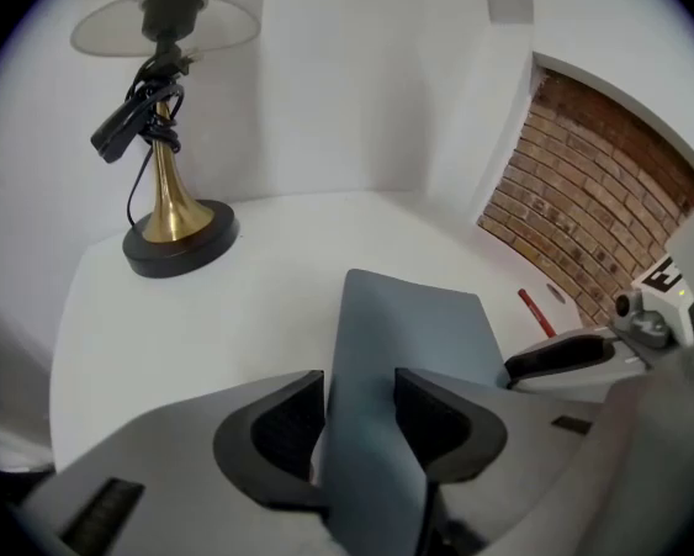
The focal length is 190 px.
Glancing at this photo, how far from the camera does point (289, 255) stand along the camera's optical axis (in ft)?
0.651

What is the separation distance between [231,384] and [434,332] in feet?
0.485

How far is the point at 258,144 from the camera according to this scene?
232mm

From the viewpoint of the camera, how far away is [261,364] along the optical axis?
0.374 feet

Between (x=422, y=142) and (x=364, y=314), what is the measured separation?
553 millimetres

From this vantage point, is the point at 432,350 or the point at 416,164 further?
the point at 416,164

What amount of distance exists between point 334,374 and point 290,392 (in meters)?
0.048

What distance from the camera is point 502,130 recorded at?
0.386m

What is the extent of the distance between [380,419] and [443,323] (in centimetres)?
8.8

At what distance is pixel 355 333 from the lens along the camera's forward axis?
0.125 m

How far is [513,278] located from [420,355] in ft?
1.029

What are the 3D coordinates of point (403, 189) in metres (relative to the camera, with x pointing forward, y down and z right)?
(0.522, -0.274, 0.172)

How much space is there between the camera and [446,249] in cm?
28.8

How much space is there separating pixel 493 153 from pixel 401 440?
782mm

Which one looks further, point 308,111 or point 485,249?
point 485,249

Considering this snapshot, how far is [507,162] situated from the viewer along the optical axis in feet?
1.762

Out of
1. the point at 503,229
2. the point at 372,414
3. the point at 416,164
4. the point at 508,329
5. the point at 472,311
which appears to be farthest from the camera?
the point at 503,229

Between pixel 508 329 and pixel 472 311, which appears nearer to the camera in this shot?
pixel 472 311

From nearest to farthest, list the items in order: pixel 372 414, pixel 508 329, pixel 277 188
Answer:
1. pixel 372 414
2. pixel 508 329
3. pixel 277 188

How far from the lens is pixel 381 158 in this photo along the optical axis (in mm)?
393

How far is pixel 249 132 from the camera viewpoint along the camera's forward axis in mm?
212

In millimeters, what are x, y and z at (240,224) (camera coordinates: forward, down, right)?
(224, -69, -140)

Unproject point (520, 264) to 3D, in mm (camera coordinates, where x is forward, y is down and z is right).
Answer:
(345, -31, 421)
